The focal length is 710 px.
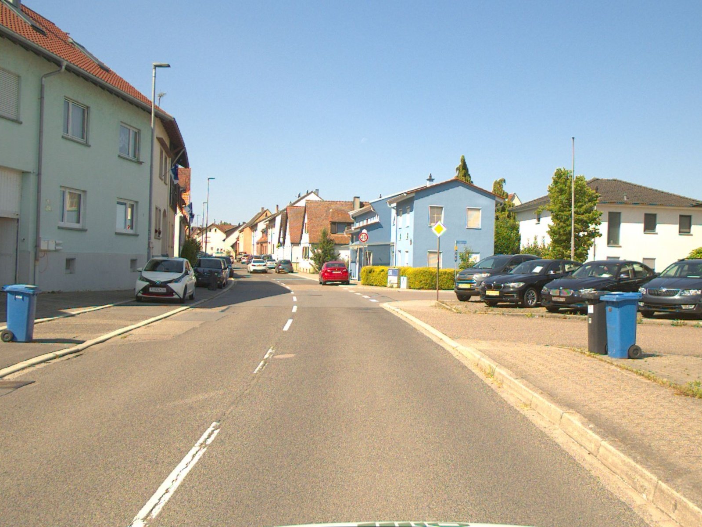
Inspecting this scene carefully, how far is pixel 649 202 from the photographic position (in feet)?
153

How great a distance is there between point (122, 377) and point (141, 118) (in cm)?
2228

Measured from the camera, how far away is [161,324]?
1702cm

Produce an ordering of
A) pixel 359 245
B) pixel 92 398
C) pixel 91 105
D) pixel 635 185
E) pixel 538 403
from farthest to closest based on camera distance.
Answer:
1. pixel 359 245
2. pixel 635 185
3. pixel 91 105
4. pixel 92 398
5. pixel 538 403

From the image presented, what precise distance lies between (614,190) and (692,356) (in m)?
40.7

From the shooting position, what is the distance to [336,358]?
36.5 feet

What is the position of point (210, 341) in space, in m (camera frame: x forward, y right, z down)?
(13.69, -2.68, 1.41)

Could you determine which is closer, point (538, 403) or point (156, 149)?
point (538, 403)

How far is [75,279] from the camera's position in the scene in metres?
24.8

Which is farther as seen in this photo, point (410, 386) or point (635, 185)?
point (635, 185)

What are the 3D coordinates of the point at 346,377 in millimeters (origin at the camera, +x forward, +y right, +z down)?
(9523, -54, 1449)

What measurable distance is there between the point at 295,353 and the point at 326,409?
4.42 metres

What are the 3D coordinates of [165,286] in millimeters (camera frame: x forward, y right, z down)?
(23749, -6160, 729)

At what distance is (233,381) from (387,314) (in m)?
11.3

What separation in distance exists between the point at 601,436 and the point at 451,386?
324cm

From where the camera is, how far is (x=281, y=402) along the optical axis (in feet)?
25.4

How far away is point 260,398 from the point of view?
7955mm

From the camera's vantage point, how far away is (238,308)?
22.6 metres

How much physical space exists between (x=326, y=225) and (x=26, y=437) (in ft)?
236

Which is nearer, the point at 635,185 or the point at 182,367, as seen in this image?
the point at 182,367

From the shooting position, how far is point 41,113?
22333 mm

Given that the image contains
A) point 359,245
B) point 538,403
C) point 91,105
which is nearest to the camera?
point 538,403

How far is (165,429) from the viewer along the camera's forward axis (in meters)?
6.49
